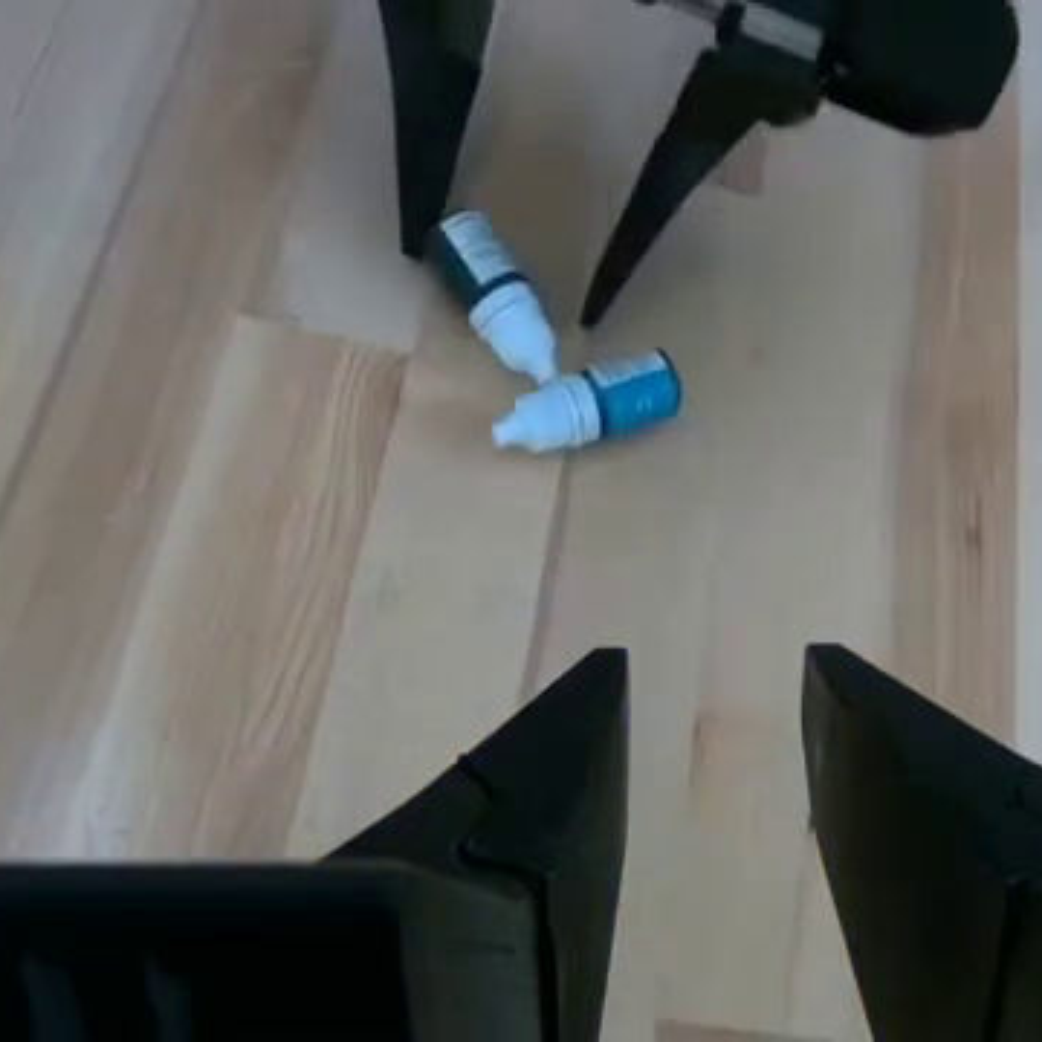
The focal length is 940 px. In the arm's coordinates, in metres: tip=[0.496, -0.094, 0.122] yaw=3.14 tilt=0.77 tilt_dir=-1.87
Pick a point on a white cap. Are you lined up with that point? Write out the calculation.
White cap: pixel (510, 328)
Going straight down, the gripper lands at: (544, 800)
Error right in the image ~ -0.016 m
Error up in the image ~ 0.111 m
Image right, in the arm's axes = (cos(yaw), sin(yaw)) = (cos(3.14), sin(3.14)) = (-1.000, 0.002)
Image up, in the arm's axes = (-sin(yaw), cos(yaw)) = (-0.002, -1.000)
Move = error right * image right + error up * image up = -0.016 * (-1.000, 0.002) + 0.111 * (-0.002, -1.000) = (0.016, -0.111) m
Target = tip + move = (0.496, -0.094) + (0.016, -0.111) = (0.512, -0.205) m
Distance to move = sqrt(0.016**2 + (-0.111)**2) = 0.112 m
Lined up (within 0.02 m)? 0.112 >= 0.02, so no
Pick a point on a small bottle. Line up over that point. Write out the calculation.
Small bottle: pixel (473, 261)
Going straight down, the gripper lands at: (544, 800)
Error right in the image ~ -0.027 m
Error up in the image ~ 0.126 m
Image right, in the arm's axes = (cos(yaw), sin(yaw)) = (cos(3.14), sin(3.14)) = (-1.000, 0.002)
Image up, in the arm's axes = (-sin(yaw), cos(yaw)) = (-0.002, -1.000)
Move = error right * image right + error up * image up = -0.027 * (-1.000, 0.002) + 0.126 * (-0.002, -1.000) = (0.027, -0.126) m
Target = tip + move = (0.496, -0.094) + (0.027, -0.126) = (0.523, -0.220) m
Distance to move = sqrt(0.027**2 + (-0.126)**2) = 0.129 m
Lined up to begin with (within 0.02 m)? 0.129 >= 0.02, so no
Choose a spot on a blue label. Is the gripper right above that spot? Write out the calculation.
Blue label: pixel (635, 386)
Going straight down, the gripper lands at: (544, 800)
Error right in the image ~ 0.015 m
Error up in the image ~ 0.097 m
Image right, in the arm's axes = (cos(yaw), sin(yaw)) = (cos(3.14), sin(3.14)) = (-1.000, 0.002)
Image up, in the arm's axes = (-sin(yaw), cos(yaw)) = (-0.002, -1.000)
Move = error right * image right + error up * image up = 0.015 * (-1.000, 0.002) + 0.097 * (-0.002, -1.000) = (-0.015, -0.097) m
Target = tip + move = (0.496, -0.094) + (-0.015, -0.097) = (0.481, -0.191) m
Distance to move = sqrt((-0.015)**2 + (-0.097)**2) = 0.098 m
Lined up (within 0.02 m)? 0.098 >= 0.02, so no
